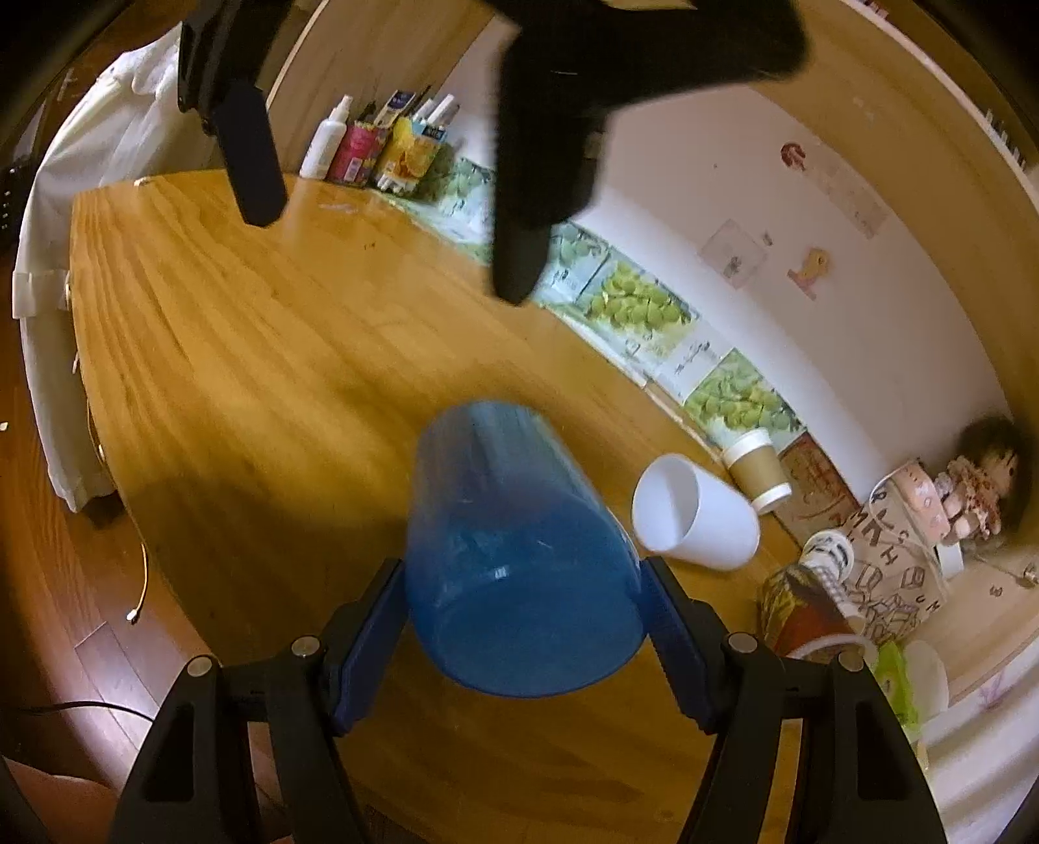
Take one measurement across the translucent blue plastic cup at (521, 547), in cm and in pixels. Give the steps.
True span ≈ 5.9 cm
Edge pixels: (406, 558), (627, 538)
Span in the image = sqrt((627 - 406)^2 + (558 - 538)^2) = 222 px
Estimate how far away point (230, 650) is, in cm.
9.4
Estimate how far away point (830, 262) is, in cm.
36.2
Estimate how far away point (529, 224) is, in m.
0.06
